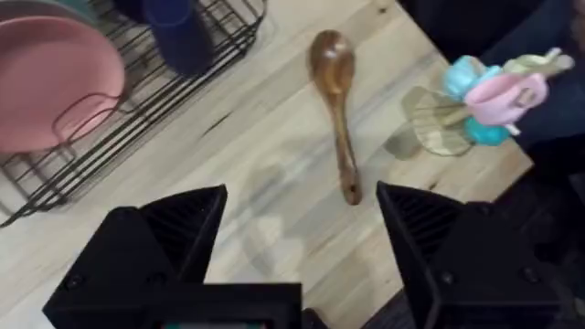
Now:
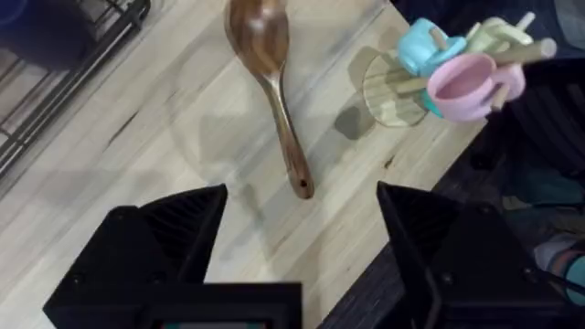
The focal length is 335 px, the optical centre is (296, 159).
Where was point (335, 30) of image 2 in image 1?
[391, 71]
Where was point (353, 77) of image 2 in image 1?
[404, 109]
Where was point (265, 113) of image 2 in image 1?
[327, 128]
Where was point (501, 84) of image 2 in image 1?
[525, 89]
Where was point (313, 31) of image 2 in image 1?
[373, 70]
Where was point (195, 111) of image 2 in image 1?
[272, 119]
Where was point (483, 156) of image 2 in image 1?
[552, 246]
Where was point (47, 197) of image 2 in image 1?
[152, 167]
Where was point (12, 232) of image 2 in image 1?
[122, 189]
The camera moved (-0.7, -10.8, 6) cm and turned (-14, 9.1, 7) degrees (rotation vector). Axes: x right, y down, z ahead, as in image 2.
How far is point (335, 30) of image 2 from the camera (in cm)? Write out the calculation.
In image 1: (391, 71)
Lens distortion: small
Without the rotation = (391, 71) rotated by (14, -9.1, -7) degrees = (325, -29)
Parallax in y = -29 − 30 = -59 px
Pixels from centre = -29 − 159 = -188 px
Depth = (focal length × move down − pixels from centre × move ahead) / parallax = (335 × (-10.8) − (-188) × 6) / (-59) = (-3618 − (-1128)) / (-59) = -2490 / (-59) = 42.2 cm
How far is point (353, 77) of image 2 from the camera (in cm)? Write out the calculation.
In image 1: (404, 109)
Lens distortion: small
Without the rotation = (404, 109) rotated by (14, -9.1, -7) degrees = (341, 14)
Parallax in y = 14 − 77 = -63 px
Pixels from centre = 14 − 159 = -145 px
Depth = (focal length × move down − pixels from centre × move ahead) / parallax = (335 × (-10.8) − (-145) × 6) / (-63) = (-3618 − (-870)) / (-63) = -2748 / (-63) = 43.6 cm
